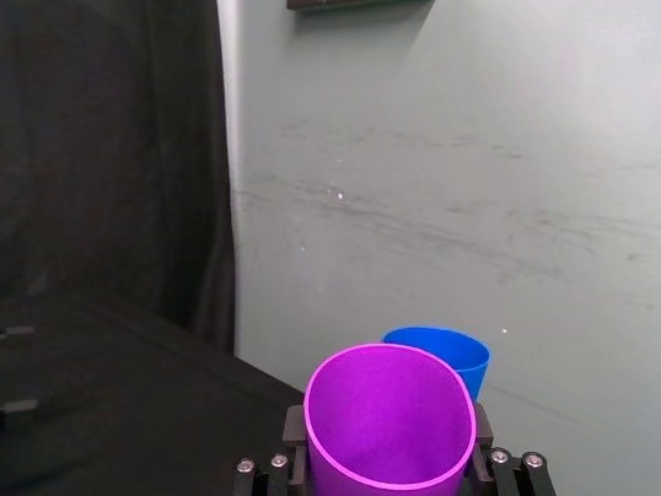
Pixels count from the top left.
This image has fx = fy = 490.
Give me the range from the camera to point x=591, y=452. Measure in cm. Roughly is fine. 60 cm
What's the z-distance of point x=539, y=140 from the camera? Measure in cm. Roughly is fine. 60 cm
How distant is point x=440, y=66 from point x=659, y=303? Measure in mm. 413 mm
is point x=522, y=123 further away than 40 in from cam no
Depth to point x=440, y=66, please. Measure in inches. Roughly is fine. 27 in
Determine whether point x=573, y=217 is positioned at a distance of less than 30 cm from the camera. no
